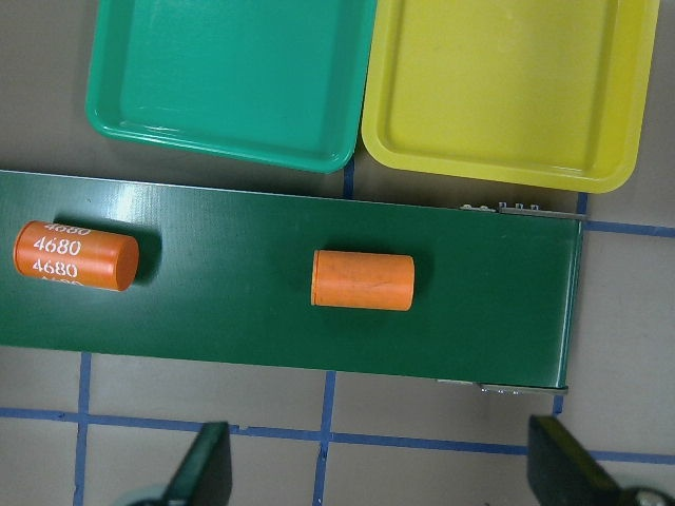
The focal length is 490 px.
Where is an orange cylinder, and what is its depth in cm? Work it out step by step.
Pixel: (76, 255)
Edges: (71, 282), (80, 227)
Apparent size = √((80 - 71)² + (282 - 227)²) = 56 px
Physical size ≈ 4.6 cm
Depth = focal length · physical size / apparent size = 490 · 4.6 / 56 = 40.2 cm
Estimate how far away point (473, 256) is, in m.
0.427
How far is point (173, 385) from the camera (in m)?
0.499
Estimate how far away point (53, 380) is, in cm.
49.7
